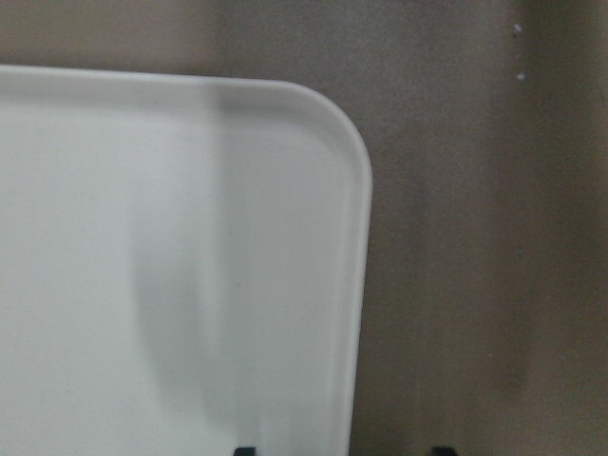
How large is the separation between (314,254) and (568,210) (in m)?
0.09

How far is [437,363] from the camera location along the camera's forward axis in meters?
0.15

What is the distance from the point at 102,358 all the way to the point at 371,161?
12.3 centimetres

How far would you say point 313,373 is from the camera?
155 millimetres

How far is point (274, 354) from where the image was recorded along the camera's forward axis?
156mm

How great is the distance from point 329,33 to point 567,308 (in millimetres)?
126

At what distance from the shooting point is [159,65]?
6.48 inches

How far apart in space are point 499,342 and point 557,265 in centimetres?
3.2

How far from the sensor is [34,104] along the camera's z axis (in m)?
0.17

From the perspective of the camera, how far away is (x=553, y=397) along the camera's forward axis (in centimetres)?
14.7

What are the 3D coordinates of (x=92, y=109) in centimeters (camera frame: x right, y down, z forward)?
(-8.1, -4.4, 16.7)

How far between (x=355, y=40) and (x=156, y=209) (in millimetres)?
95

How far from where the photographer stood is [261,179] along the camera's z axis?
0.520ft

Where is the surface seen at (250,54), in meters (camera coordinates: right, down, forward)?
(-0.020, -0.063, 0.161)

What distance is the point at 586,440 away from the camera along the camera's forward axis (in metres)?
0.15

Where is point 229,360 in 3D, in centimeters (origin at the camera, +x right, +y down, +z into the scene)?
(-2.7, 4.8, 15.8)

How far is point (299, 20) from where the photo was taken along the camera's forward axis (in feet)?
0.52

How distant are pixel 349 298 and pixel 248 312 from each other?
0.119ft
